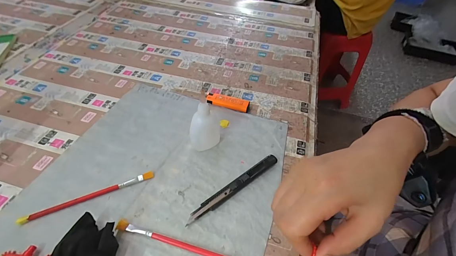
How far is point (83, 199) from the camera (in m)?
0.283
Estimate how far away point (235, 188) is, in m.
0.292
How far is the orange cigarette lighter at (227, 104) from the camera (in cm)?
40.6
